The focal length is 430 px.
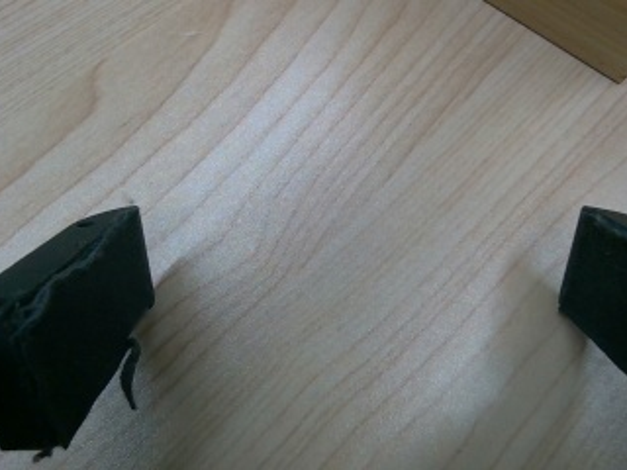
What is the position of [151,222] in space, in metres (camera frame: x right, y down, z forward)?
(-0.039, -0.003, 0.104)

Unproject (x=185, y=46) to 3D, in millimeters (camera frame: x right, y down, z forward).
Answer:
(-38, -55, 125)

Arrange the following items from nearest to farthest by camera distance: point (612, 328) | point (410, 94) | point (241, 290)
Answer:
point (612, 328), point (241, 290), point (410, 94)

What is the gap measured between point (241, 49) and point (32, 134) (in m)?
0.061

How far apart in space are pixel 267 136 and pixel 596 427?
99 millimetres

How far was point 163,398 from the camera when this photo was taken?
88 millimetres

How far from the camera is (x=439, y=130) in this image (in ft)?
0.368

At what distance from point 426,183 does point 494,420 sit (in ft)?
0.183

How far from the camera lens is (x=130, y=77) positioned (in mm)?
121

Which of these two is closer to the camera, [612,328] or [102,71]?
[612,328]

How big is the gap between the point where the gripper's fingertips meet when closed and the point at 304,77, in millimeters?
50

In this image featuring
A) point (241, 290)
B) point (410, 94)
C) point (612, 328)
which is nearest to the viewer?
point (612, 328)

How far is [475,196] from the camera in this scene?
0.104m

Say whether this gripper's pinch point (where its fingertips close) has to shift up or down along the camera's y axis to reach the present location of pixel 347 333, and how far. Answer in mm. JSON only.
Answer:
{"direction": "down", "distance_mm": 19}

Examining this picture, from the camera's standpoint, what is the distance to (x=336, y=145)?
11.1 cm

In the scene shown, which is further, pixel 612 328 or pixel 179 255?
pixel 179 255

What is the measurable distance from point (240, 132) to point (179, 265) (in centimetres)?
3.9

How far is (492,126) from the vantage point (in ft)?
0.368

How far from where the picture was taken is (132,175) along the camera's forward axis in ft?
0.357

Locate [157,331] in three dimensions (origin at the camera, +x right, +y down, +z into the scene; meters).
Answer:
(-0.034, 0.021, 0.094)

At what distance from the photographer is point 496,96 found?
116mm

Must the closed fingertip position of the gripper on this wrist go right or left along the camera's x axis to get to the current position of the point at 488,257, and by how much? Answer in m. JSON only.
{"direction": "right", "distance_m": 0.028}

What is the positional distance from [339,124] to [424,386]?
0.068 m

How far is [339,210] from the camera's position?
104mm

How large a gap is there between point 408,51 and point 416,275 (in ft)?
0.222

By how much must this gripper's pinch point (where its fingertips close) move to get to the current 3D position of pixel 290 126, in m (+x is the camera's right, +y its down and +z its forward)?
(-0.019, -0.031, 0.002)

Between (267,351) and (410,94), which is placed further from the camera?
(410,94)
